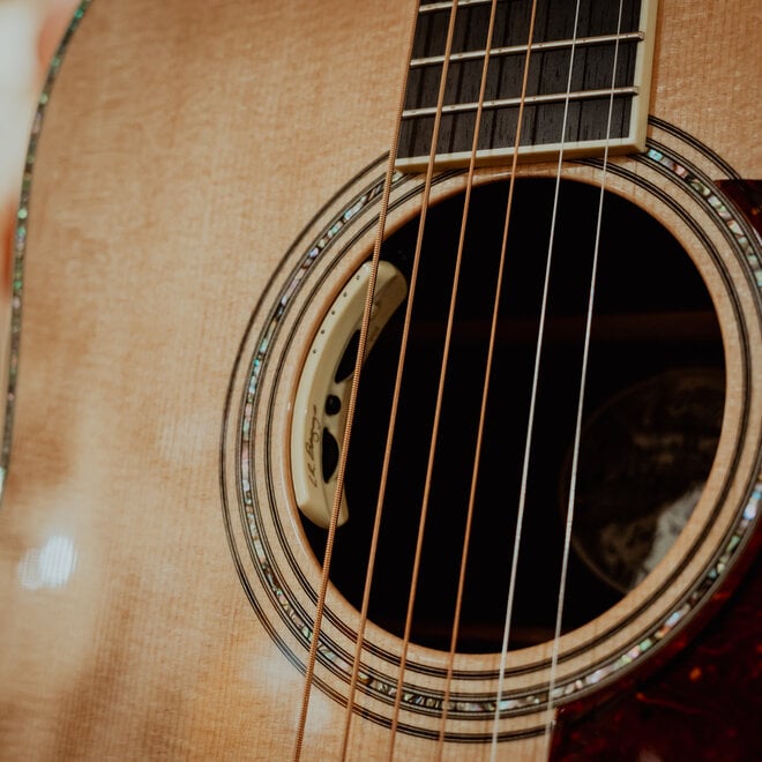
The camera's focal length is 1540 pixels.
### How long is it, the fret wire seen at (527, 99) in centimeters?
5.3 cm.

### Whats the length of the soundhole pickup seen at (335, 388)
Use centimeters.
6.1 cm.

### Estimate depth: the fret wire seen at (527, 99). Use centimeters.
35.0 cm.

